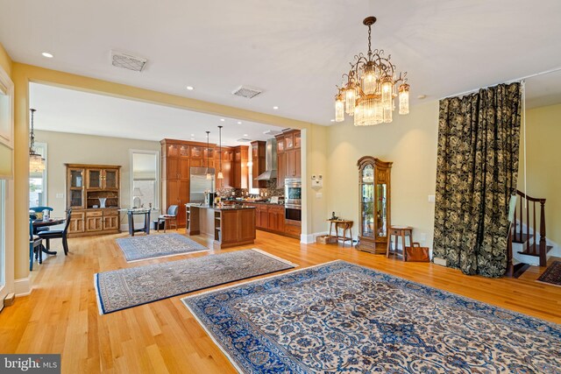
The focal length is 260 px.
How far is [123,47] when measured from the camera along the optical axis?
3018mm

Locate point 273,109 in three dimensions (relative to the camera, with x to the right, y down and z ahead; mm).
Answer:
(-157, -1625, 5488)

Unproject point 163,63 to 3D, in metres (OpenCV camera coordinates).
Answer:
(-1.53, -1.62, 3.41)

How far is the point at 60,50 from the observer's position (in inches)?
120

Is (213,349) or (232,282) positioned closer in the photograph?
(213,349)

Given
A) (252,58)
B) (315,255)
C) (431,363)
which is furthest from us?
(315,255)

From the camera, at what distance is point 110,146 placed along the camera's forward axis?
845cm

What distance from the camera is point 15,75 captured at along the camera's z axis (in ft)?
10.8

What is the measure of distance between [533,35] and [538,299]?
3.06 m

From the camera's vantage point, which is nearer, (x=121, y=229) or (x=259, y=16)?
(x=259, y=16)

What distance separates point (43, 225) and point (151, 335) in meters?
4.04

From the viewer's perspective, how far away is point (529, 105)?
5027 mm

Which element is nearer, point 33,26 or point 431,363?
point 431,363

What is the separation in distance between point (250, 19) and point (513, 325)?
3947 mm

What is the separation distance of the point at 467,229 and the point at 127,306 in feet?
16.5

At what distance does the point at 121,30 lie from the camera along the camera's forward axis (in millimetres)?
2680

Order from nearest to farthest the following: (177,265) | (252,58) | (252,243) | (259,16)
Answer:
(259,16), (252,58), (177,265), (252,243)

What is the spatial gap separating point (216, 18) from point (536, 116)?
21.1 feet

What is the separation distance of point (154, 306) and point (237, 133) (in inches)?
234

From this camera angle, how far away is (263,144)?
954 centimetres

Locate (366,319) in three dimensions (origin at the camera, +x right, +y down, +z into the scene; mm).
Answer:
(886, 1358, 2672)

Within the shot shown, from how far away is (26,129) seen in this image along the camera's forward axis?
3.38 m

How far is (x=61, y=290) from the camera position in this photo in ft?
11.4
